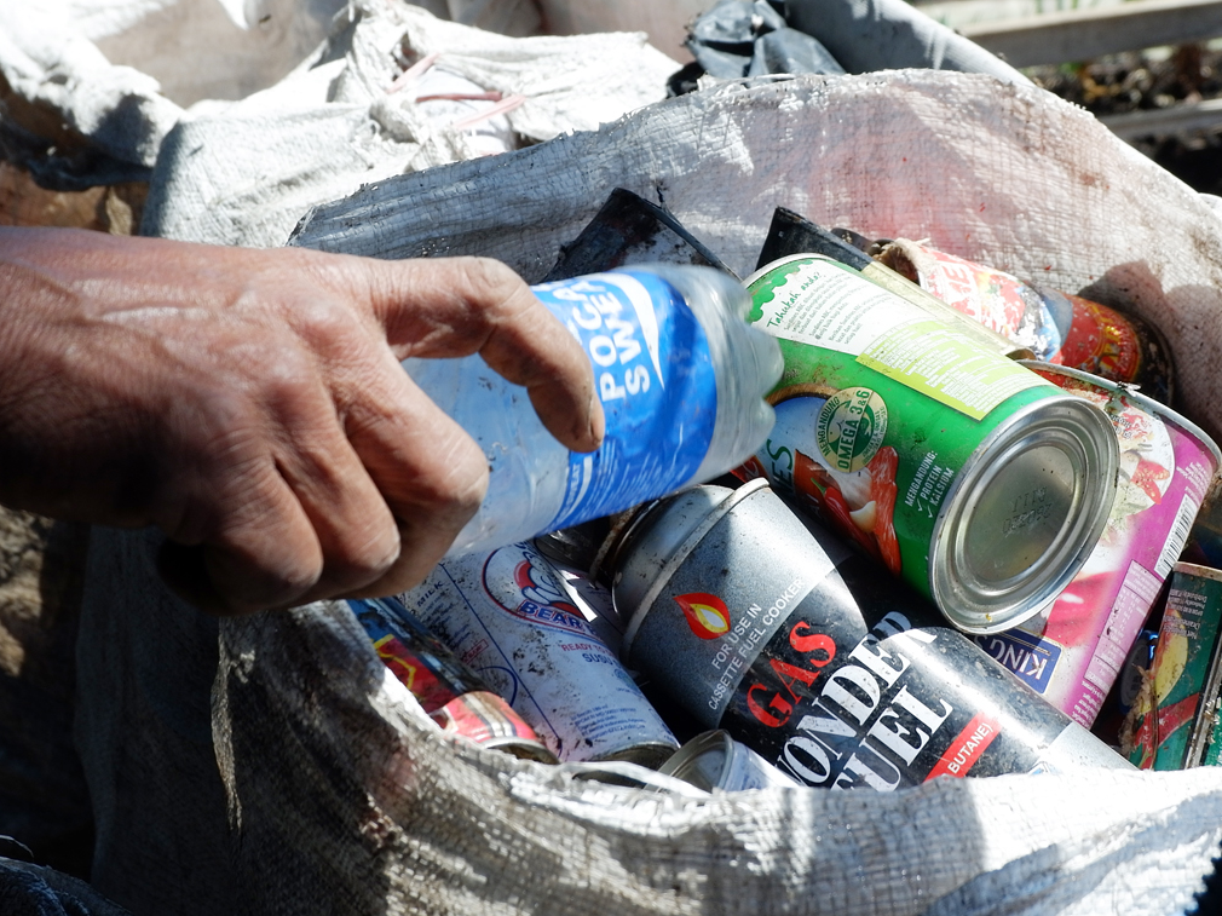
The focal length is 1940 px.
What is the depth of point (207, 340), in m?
0.439
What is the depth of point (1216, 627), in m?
0.585
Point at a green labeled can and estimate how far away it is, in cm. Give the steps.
Position in the image: (932, 444)
Opposite edges: (748, 280), (1072, 575)
Apparent span = √((1072 - 748)² + (575 - 280)²) = 438 px
Real span ≈ 13.6 cm
Distance from the camera = focal length · real span / apparent span = 1940 · 13.6 / 438 = 60.2 cm
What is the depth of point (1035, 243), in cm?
74.7
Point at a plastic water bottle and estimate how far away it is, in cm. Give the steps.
Position in the image: (641, 391)
Opposite edges: (448, 551), (753, 328)
Apparent span = √((753 - 448)² + (551 - 328)²) = 378 px
Real span ≈ 11.0 cm
Distance from the camera = focal length · real span / apparent span = 1940 · 11.0 / 378 = 56.5 cm
